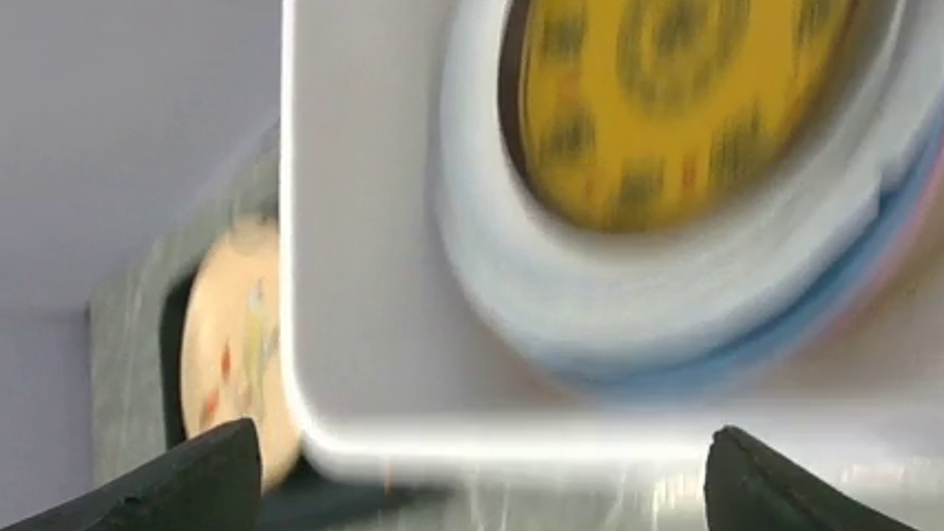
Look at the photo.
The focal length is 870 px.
I need to line up with the gold-patterned plate at pixel (684, 3). How far sideways in m? Answer in JSON. Use signs: + is right. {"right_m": 0.059}
What distance along the pointing axis separates the jaws from the gold-patterned plate at pixel (684, 3) in m? Answer in JSON. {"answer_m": 0.174}
